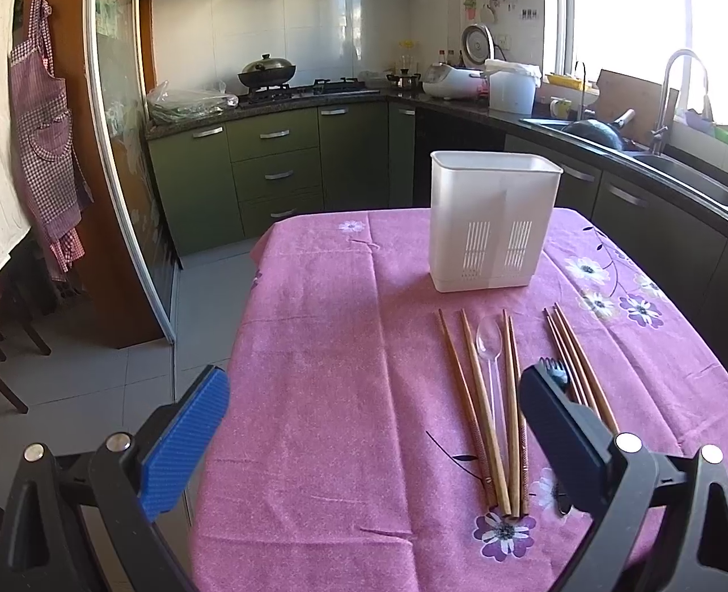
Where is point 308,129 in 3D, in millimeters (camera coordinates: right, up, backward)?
(-287, 838, -1603)

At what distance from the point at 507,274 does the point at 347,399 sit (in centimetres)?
24.4

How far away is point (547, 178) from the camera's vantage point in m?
0.318

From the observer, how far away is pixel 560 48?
46.98 inches

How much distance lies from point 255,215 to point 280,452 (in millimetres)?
1697

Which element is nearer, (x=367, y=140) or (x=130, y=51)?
(x=130, y=51)

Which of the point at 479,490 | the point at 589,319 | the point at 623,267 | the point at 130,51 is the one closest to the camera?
the point at 479,490

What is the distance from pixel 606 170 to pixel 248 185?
157.2cm

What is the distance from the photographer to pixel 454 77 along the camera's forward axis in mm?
1313

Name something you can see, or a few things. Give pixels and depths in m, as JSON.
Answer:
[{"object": "spoon", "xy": [490, 349], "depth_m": 0.337}]

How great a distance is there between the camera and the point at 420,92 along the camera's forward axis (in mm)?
1627

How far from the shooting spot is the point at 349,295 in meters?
0.415

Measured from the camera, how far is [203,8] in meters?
1.352

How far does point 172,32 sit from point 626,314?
236.4 centimetres

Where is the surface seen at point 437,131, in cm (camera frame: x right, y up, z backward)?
(32.0, 71.6, -137.8)

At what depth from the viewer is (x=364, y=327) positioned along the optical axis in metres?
0.373

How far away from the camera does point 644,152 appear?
81.6 cm

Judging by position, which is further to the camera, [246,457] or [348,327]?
[348,327]
